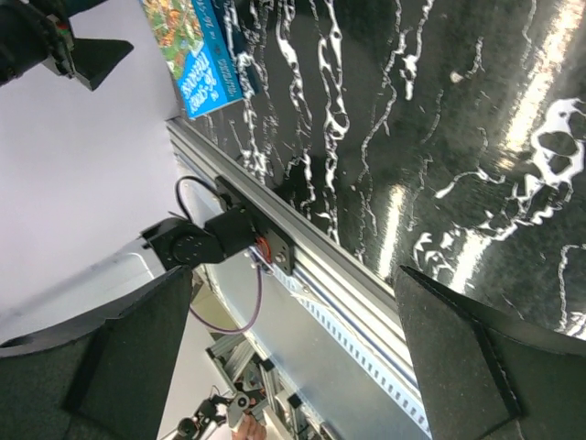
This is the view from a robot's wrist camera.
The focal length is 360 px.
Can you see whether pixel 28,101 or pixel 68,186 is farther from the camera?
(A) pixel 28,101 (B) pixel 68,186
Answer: B
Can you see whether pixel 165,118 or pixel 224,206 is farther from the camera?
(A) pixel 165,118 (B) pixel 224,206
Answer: A
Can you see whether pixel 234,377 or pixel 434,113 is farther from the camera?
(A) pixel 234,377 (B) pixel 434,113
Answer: A
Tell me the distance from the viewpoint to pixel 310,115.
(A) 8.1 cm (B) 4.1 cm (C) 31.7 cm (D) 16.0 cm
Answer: C
